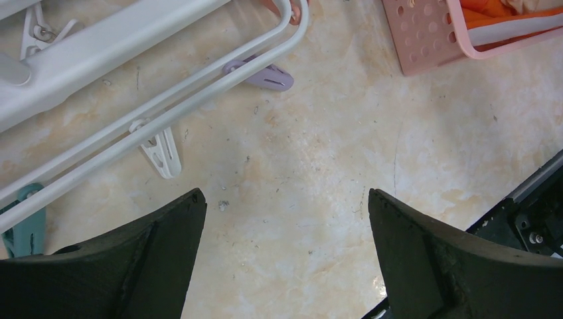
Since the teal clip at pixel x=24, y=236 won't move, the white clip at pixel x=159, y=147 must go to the left in the image to meet it.
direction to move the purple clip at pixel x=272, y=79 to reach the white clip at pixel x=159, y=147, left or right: left
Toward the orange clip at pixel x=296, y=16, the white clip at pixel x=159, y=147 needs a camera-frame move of 0.104m right, 0.091m up and 0.017m back.
